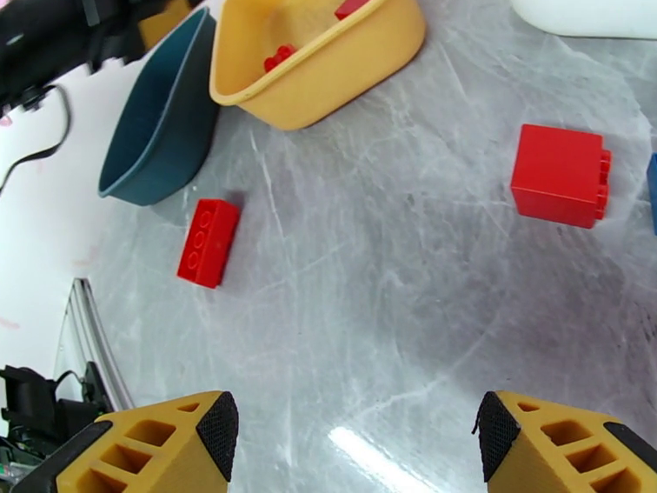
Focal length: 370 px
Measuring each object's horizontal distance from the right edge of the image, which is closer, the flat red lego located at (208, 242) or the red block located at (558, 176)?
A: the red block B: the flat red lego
A
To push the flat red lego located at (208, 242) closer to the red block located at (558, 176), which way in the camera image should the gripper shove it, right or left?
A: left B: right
B
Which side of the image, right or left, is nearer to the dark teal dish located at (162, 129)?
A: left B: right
A
